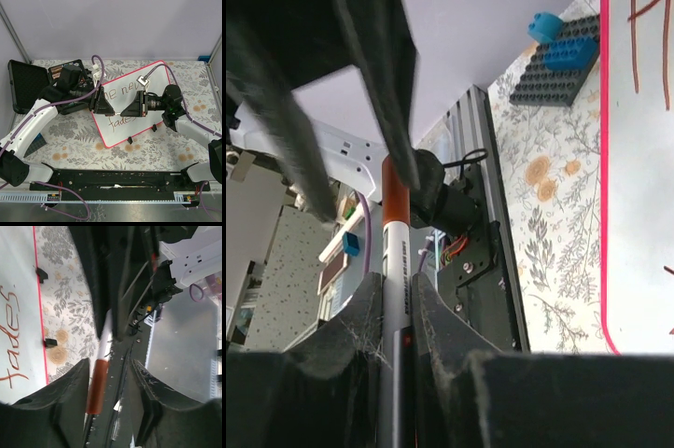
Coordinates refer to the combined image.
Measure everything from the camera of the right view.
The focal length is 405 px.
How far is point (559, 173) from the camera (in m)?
0.475
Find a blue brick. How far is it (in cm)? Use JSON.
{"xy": [560, 61], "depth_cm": 51.7}
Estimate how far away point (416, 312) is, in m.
0.102
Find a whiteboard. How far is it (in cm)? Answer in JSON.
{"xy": [645, 187], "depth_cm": 22.0}
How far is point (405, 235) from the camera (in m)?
0.153
